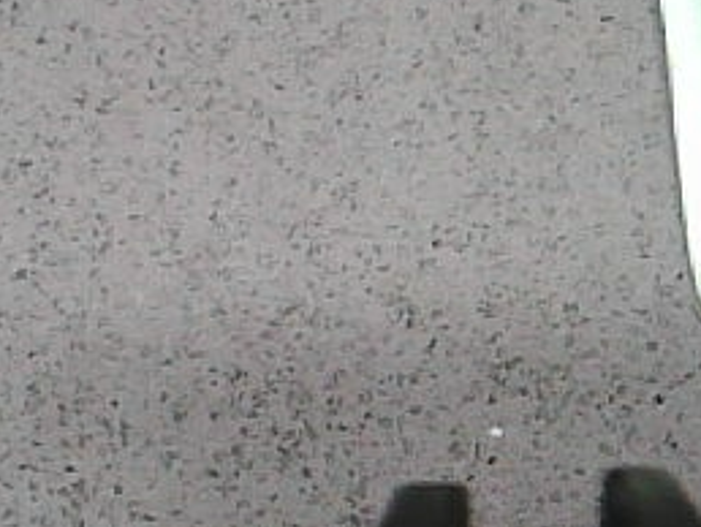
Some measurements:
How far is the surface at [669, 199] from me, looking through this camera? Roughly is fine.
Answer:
approximately 0.34 meters
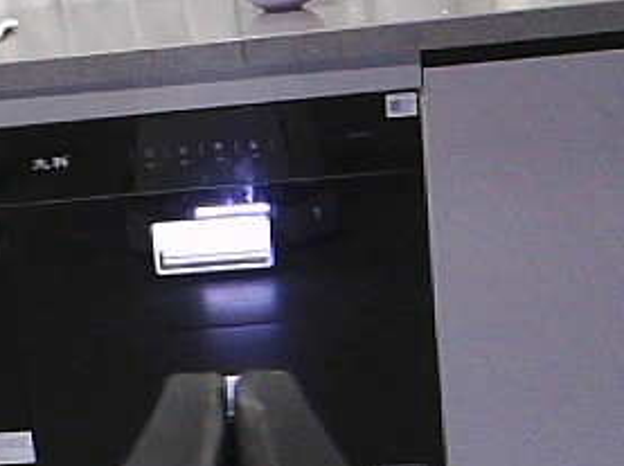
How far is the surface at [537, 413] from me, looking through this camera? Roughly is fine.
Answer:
approximately 1.57 meters
